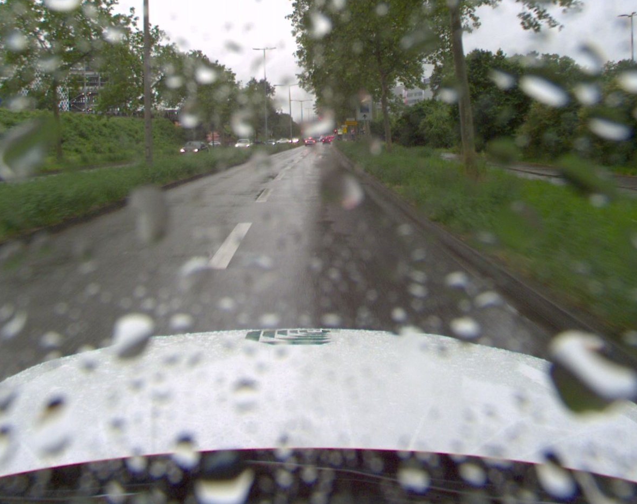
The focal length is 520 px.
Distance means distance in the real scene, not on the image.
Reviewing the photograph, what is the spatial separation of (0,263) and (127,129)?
238 feet

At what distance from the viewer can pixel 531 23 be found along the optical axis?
41.6 feet

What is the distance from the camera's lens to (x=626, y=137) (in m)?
18.8

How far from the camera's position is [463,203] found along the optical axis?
7935 mm

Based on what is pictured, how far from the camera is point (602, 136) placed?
63.3 feet

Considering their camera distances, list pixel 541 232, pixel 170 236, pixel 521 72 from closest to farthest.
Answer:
pixel 541 232 < pixel 170 236 < pixel 521 72

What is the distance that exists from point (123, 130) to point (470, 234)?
236 feet

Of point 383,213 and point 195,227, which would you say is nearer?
point 195,227

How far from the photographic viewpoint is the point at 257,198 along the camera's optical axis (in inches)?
480

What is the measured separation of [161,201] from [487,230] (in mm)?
7873

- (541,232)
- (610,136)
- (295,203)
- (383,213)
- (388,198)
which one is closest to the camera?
(541,232)

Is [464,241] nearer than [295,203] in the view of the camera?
Yes

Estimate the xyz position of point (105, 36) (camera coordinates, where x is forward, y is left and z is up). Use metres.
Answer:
(25.64, 11.58, 11.30)

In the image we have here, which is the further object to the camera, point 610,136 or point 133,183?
point 610,136

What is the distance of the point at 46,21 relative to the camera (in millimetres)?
23206

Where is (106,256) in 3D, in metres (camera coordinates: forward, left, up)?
(6.59, 2.70, -0.05)

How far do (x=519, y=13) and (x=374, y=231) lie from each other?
8.05 m

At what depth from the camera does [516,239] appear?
19.7 ft

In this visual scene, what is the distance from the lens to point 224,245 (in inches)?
287

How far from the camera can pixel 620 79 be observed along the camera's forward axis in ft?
60.4

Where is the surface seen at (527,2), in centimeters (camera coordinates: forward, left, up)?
(1247, -525, 612)

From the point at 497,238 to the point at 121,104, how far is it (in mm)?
42747

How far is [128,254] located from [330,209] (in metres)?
4.69
